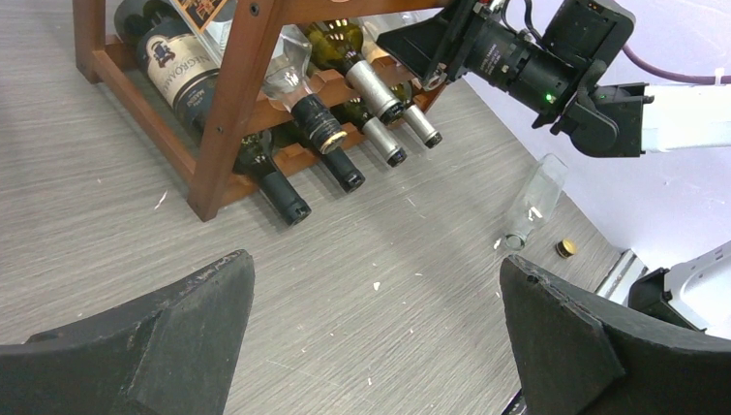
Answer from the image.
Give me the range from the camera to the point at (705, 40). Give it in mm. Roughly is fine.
Roughly 619 mm from the viewpoint.

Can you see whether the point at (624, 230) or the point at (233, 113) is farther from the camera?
The more distant is the point at (624, 230).

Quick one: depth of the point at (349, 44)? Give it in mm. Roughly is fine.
Looks like 435 mm.

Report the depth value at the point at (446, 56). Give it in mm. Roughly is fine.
That's 431 mm.

